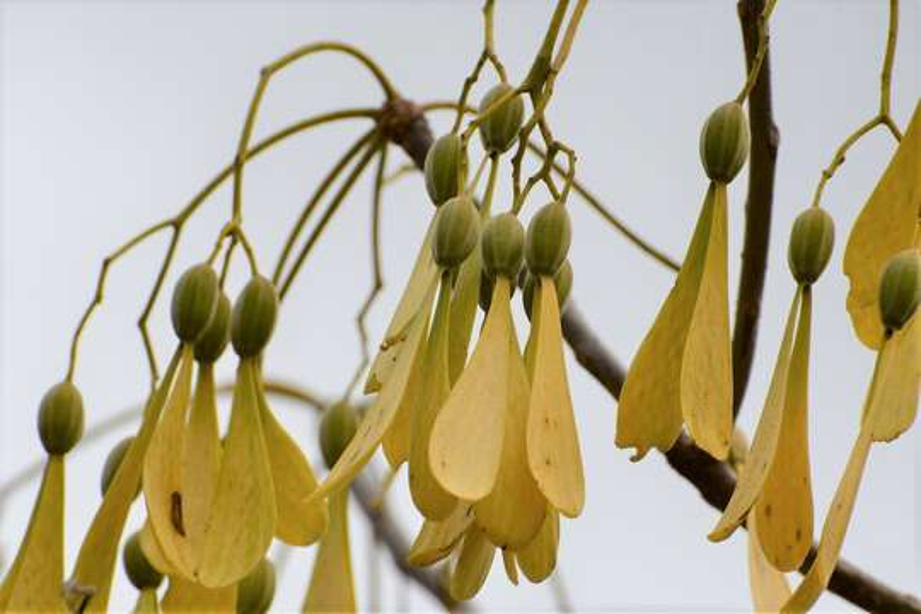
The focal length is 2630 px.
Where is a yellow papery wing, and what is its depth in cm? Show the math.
Position in the image: (790, 464)
Opposite edges: (780, 570), (807, 287)
Size in the image = √((807 - 780)² + (570 - 287)²) = 284 px
Real size ≈ 6.1 cm
Depth = focal length · real size / size in the image = 2630 · 6.1 / 284 = 56.5 cm
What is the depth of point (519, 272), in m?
0.631
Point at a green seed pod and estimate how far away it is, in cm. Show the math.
Position in the image: (725, 142)
Opposite edges: (720, 181), (730, 103)
Size in the image = √((730 - 720)² + (181 - 103)²) = 79 px
Real size ≈ 1.9 cm
Depth = focal length · real size / size in the image = 2630 · 1.9 / 79 = 63.3 cm
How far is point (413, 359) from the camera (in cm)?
59.4
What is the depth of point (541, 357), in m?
0.592
